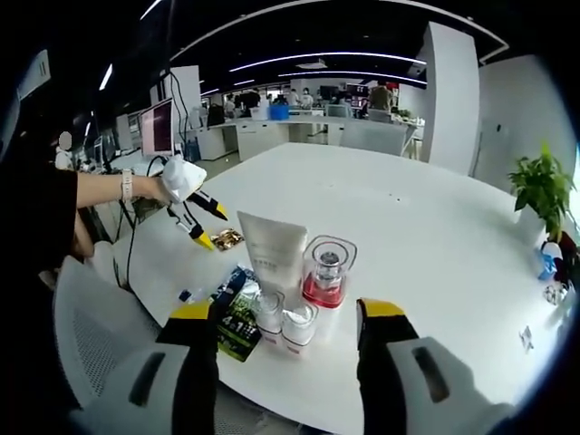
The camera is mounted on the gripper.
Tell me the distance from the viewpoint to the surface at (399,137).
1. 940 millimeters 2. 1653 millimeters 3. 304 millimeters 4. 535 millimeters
1. 940 millimeters
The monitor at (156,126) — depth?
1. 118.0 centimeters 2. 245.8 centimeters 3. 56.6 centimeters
3. 56.6 centimeters
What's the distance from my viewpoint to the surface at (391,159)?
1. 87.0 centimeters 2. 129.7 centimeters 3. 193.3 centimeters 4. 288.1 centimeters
1. 87.0 centimeters
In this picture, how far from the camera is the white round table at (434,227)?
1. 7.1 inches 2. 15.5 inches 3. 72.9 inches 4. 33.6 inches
2. 15.5 inches
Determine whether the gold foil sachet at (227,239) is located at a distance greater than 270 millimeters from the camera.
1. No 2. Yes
2. Yes
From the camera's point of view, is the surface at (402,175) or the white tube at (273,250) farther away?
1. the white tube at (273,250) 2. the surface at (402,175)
2. the surface at (402,175)
